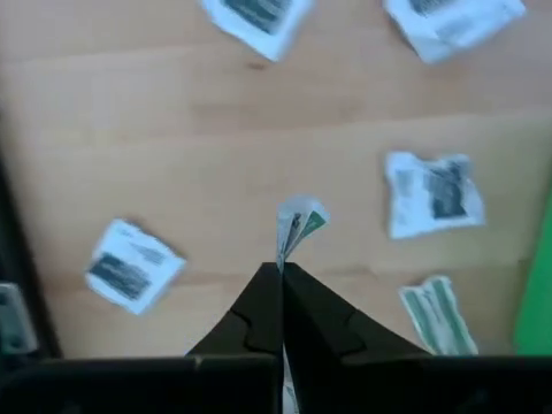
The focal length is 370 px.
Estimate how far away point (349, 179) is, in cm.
20.9
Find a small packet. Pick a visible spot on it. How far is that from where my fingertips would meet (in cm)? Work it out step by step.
Where the fingertips would meet: pixel (276, 276), depth: about 11.0 cm
Small packet: pixel (136, 266), depth: about 22.9 cm
Forward = object depth - fingertip depth = 22.9 - 11.0 = 11.9 cm
Right of the fingertips: about -7.5 cm
Down from the fingertips: about 1.5 cm
Straight-line distance = sqrt(forward^2 + right^2 + down^2) = sqrt(11.9^2 + (-7.5)^2 + 1.5^2) = 14.1 cm
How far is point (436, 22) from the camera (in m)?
0.18
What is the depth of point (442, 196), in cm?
20.7
